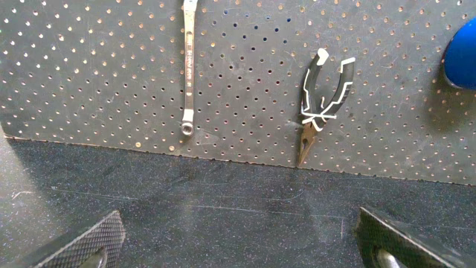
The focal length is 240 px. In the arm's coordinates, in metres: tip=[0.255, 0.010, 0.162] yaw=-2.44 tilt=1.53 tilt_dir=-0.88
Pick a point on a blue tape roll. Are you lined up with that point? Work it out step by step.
Blue tape roll: pixel (462, 45)
Going straight down, the gripper lands: below the image
Error right in the image ≈ 0.254 m
Error up in the image ≈ 0.254 m
Image right, in the arm's axes = (cos(yaw), sin(yaw)) = (cos(-2.44), sin(-2.44)) = (-0.764, -0.645)
Image up, in the arm's axes = (-sin(yaw), cos(yaw)) = (0.645, -0.764)
Move = error right × image right + error up × image up = 0.254 × (-0.764, -0.645) + 0.254 × (0.645, -0.764) = (-0.030, -0.358) m
New position = tip + move = (0.255, 0.010) + (-0.030, -0.358) = (0.225, -0.348) m
Distance to move = √((-0.030)² + (-0.358)²) = 0.359 m
Lined up (within 0.02 m)? 0.359 ≥ 0.02, so no
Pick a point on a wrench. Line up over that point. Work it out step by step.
Wrench: pixel (187, 68)
Going straight down, the gripper lands: below the image
Error right in the image ≈ -0.074 m
Error up in the image ≈ 0.244 m
Image right, in the arm's axes = (cos(yaw), sin(yaw)) = (cos(-2.44), sin(-2.44)) = (-0.764, -0.645)
Image up, in the arm's axes = (-sin(yaw), cos(yaw)) = (0.645, -0.764)
Move = error right × image right + error up × image up = -0.074 × (-0.764, -0.645) + 0.244 × (0.645, -0.764) = (0.214, -0.139) m
New position = tip + move = (0.255, 0.010) + (0.214, -0.139) = (0.469, -0.129) m
Distance to move = √(0.214² + (-0.139)²) = 0.255 m
Lined up already (within 0.02 m)? 0.255 ≥ 0.02, so no
